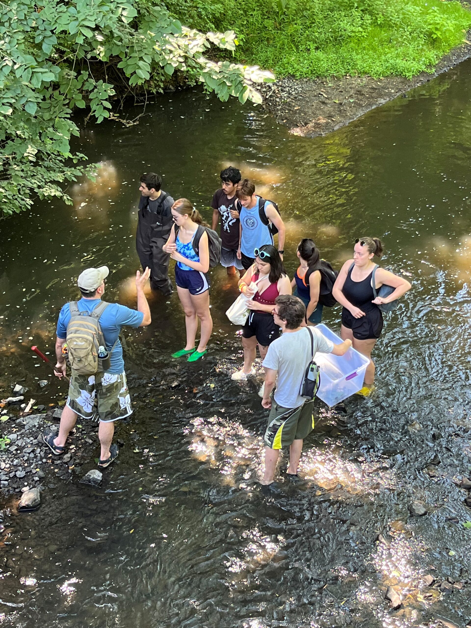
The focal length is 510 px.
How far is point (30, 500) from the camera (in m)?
4.918
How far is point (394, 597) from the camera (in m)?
4.059
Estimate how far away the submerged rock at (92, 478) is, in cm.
514.5
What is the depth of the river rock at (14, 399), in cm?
615.2
